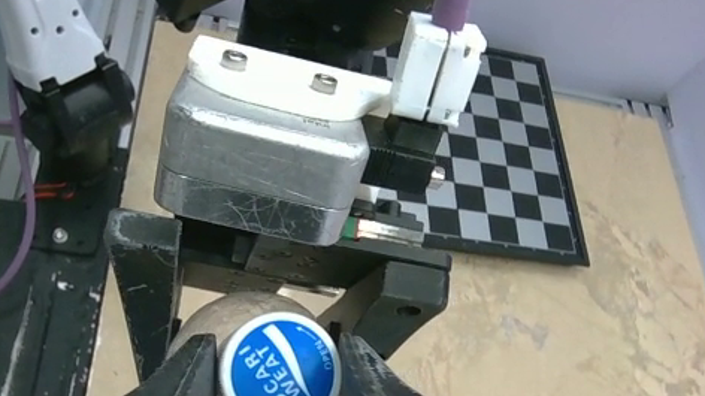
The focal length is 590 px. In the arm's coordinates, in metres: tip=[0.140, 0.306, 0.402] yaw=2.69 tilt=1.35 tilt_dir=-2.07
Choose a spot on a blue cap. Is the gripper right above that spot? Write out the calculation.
Blue cap: at (278, 360)
Where the gripper would land: (279, 347)
Error right in the picture ≈ -0.002 m
Error up in the picture ≈ -0.008 m
Picture right, in the arm's axes = (cos(yaw), sin(yaw)) = (cos(2.69), sin(2.69)) = (-0.900, 0.436)
Picture up, in the arm's axes = (-sin(yaw), cos(yaw)) = (-0.436, -0.900)
Move = error right × picture right + error up × picture up = -0.002 × (-0.900, 0.436) + (-0.008) × (-0.436, -0.900) = (0.005, 0.006) m
Target = tip + move = (0.140, 0.306) + (0.005, 0.006) = (0.145, 0.312) m
Length of the move = √(0.005² + 0.006²) = 0.008 m
Lined up (within 0.02 m)? 0.008 < 0.02, so yes
